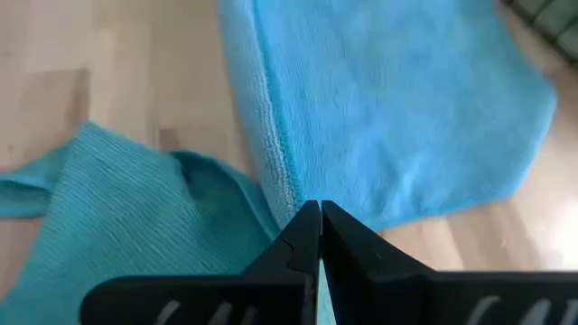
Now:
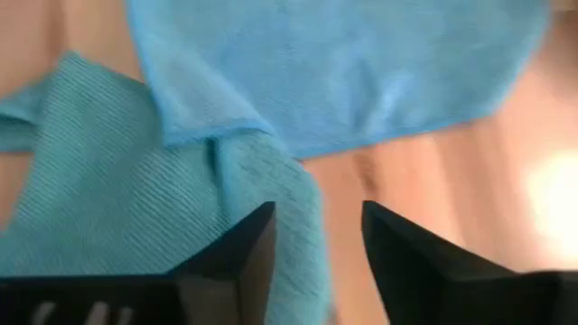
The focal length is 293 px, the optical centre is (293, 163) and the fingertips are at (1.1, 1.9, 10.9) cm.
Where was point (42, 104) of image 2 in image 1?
[58, 171]
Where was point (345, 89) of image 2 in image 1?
[364, 172]
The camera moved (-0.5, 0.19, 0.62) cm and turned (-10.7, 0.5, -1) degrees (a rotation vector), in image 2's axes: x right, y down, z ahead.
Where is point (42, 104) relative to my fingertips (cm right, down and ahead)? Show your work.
Match in image 1: (58, 171)
Lens distortion: small
Corrected for the turn = (58, 171) rotated by (10.7, -0.5, 1) degrees = (51, 111)
Shift in x = 51 - 42 = 9 px, too small to triangulate
Depth ≈ 16.1 cm
Right of the camera ≈ -14.0 cm
Down from the camera ≈ -3.3 cm
Offset = (right, down, depth) - fingertips = (-14.0, -3.3, 16.1) - (1.1, 1.9, 10.9) = (-15.1, -5.2, 5.2) cm
Between the fingers? no
